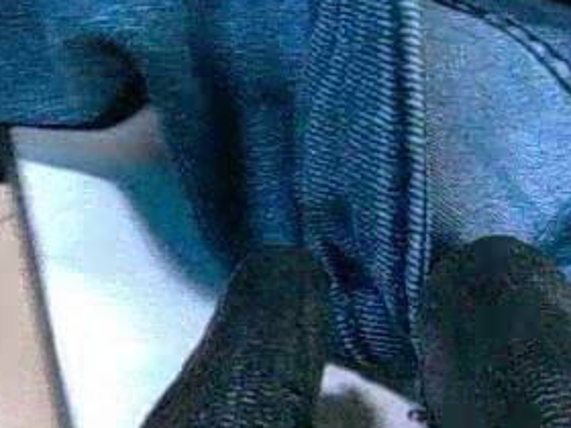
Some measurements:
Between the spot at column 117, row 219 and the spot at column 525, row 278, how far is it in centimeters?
A string stretched from the spot at column 525, row 278 to the spot at column 117, row 219 would measure 9.1 centimetres.
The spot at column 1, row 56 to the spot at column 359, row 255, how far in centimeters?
The spot at column 1, row 56 and the spot at column 359, row 255 sit about 7.3 centimetres from each other.
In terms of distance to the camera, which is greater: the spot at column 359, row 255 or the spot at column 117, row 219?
Comparing how far the spot at column 359, row 255 and the spot at column 117, row 219 are from the camera, the farther is the spot at column 117, row 219.
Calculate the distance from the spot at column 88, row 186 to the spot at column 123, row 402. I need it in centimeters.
The 3D distance between the spot at column 88, row 186 and the spot at column 123, row 402 comes to 5.0 centimetres.
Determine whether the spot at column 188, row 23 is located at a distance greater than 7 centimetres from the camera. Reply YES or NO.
YES
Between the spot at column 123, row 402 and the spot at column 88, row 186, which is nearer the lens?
Looking at the spot at column 88, row 186 and the spot at column 123, row 402, what sits nearer the lens is the spot at column 123, row 402.
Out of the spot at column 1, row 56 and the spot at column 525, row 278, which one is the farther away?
Of the spot at column 1, row 56 and the spot at column 525, row 278, the one with the larger depth is the spot at column 1, row 56.
